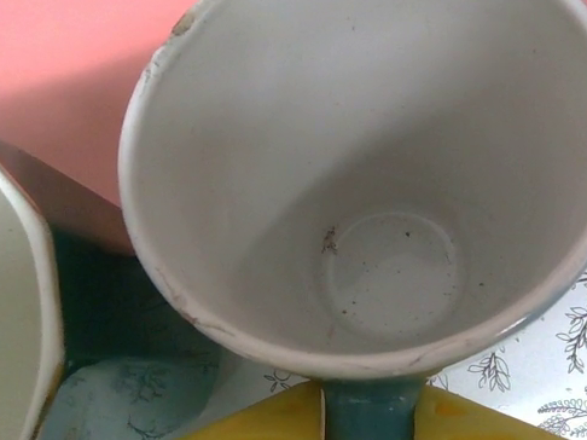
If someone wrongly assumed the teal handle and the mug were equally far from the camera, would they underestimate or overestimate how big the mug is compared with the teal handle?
underestimate

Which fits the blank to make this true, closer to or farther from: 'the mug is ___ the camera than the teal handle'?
farther from

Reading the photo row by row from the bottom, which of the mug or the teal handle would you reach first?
the teal handle

